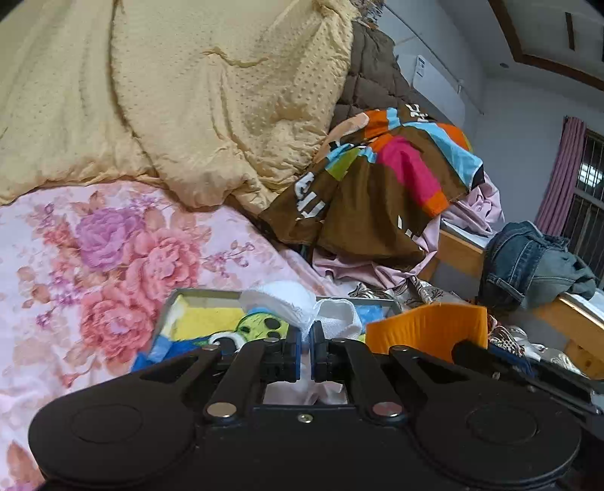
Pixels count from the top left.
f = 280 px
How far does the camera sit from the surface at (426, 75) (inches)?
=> Approximately 49.3 in
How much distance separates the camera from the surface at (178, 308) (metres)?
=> Approximately 0.376 m
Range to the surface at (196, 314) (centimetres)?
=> Approximately 38.9 cm
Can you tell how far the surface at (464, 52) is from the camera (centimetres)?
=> Approximately 163.6 cm
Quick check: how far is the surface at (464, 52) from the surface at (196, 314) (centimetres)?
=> Approximately 270.9 cm
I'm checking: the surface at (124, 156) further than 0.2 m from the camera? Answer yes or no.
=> Yes
